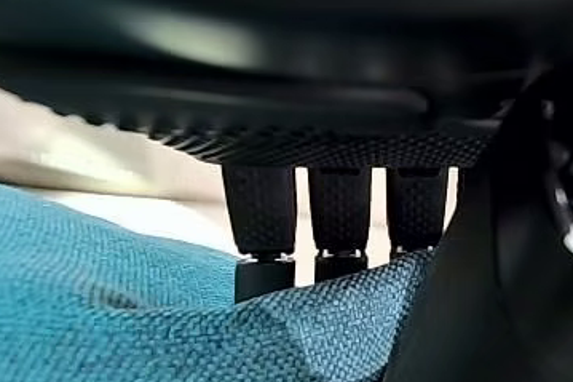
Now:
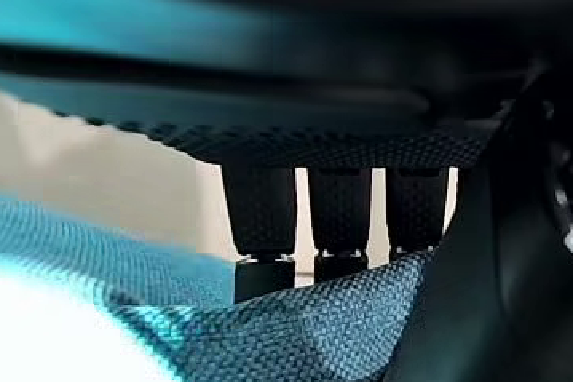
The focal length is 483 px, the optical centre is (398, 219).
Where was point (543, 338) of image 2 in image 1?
on the gripper
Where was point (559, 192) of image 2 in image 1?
on the gripper
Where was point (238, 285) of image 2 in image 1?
on the gripper
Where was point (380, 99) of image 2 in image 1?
on the gripper
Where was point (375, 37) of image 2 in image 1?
on the gripper
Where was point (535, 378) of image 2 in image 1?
on the gripper
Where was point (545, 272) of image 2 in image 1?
on the gripper
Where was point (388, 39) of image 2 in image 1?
on the gripper
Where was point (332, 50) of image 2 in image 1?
on the gripper
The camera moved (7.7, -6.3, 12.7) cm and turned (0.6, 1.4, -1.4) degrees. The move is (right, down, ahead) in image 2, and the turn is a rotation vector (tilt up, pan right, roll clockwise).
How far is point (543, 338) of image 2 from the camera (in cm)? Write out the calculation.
In image 1: it moves with the camera, so can't triangulate
Depth ≈ 6.6 cm
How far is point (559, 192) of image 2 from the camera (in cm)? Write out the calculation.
In image 1: it moves with the camera, so can't triangulate
Depth ≈ 6.3 cm
